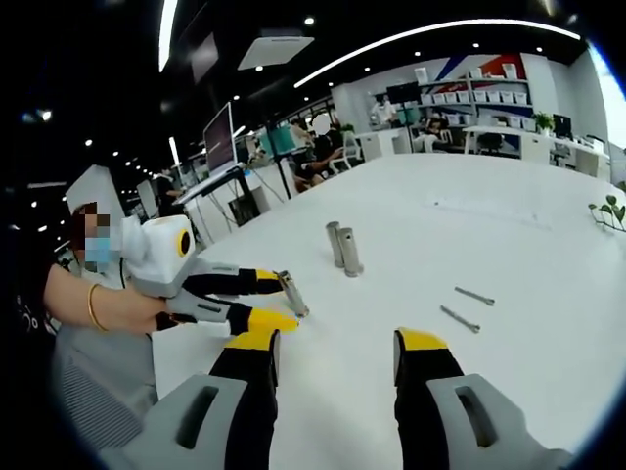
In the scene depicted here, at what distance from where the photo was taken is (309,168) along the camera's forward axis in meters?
2.349

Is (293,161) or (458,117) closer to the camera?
(293,161)

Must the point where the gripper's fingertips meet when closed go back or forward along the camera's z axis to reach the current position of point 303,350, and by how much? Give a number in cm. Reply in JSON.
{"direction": "forward", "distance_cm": 6.7}

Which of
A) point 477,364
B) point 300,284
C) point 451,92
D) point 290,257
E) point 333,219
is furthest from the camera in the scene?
point 451,92

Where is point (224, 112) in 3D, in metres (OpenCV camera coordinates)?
(-0.376, -0.467, 0.592)

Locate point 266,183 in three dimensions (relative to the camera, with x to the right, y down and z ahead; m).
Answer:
(-0.633, -0.583, 2.077)

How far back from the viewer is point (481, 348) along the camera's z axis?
12.9 centimetres

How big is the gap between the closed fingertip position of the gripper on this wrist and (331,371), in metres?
0.072

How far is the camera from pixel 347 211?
0.474m

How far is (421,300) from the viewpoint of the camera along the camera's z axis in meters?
0.206

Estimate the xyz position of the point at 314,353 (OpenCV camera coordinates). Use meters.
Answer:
(-0.012, 0.116, 0.186)

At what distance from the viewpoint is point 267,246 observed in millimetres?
432

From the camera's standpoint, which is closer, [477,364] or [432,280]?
[477,364]

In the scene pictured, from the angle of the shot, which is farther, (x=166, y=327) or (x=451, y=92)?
(x=451, y=92)

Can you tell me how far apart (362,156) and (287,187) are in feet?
7.042

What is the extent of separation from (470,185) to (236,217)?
2056 millimetres

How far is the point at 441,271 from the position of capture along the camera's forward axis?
231 mm

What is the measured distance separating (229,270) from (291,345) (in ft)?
0.357

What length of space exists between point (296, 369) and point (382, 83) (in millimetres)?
6305

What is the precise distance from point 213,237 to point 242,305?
6.591ft

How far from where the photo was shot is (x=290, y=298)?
22.1 centimetres

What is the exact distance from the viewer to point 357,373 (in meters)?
0.155

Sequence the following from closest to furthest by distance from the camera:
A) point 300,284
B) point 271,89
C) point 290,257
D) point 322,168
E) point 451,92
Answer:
point 300,284
point 290,257
point 271,89
point 322,168
point 451,92

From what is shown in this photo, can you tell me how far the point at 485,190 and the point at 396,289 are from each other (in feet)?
1.262

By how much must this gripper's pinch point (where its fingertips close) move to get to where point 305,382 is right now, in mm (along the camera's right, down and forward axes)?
(-23, 71, 33)

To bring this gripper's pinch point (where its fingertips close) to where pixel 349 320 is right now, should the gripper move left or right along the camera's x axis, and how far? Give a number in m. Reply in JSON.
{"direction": "right", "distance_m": 0.021}

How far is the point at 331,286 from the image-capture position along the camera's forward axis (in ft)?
0.890
